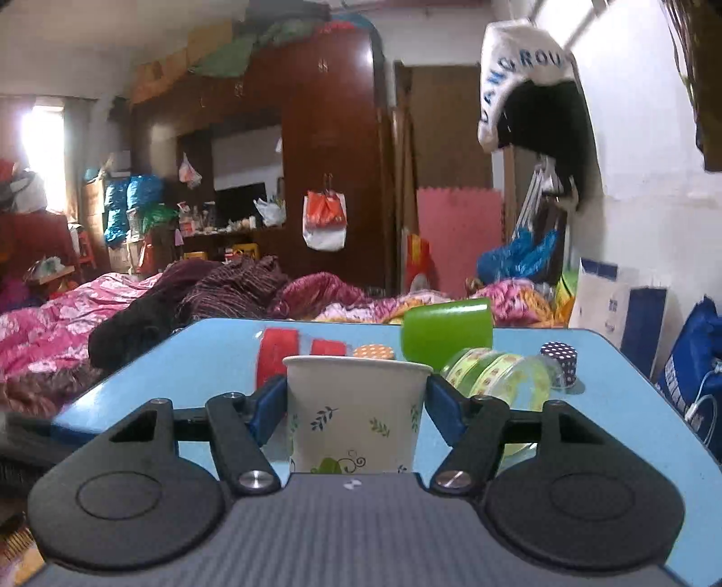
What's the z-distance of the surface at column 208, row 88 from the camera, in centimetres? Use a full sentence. In this image, the depth of the surface at column 208, row 88 is roughly 251.3 centimetres.
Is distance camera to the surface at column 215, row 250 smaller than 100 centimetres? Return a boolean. False
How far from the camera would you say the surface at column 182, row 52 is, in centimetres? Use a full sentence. The surface at column 182, row 52 is at a depth of 247.5 centimetres.
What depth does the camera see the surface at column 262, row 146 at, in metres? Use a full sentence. The surface at column 262, row 146 has a depth from the camera of 2.948 metres.
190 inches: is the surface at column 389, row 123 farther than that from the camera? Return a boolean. False
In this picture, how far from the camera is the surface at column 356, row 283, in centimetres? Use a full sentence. The range from the camera to the surface at column 356, row 283 is 266.1 centimetres.
